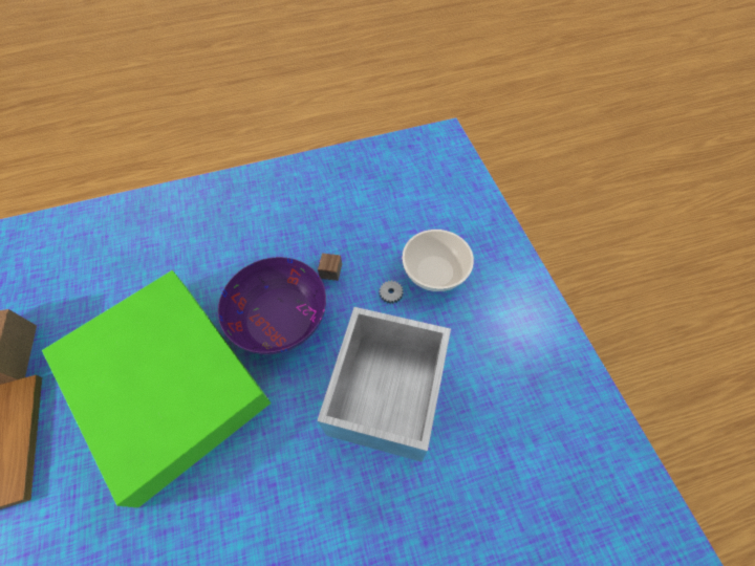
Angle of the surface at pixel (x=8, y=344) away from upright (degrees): 0
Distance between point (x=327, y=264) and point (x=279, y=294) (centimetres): 8
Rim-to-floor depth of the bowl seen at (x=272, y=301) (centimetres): 4
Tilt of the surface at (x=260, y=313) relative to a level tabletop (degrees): 0
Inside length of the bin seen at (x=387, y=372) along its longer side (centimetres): 13
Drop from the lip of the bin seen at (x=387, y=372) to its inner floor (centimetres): 7
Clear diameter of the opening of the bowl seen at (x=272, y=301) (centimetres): 14
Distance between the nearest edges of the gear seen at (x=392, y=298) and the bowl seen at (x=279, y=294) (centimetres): 8
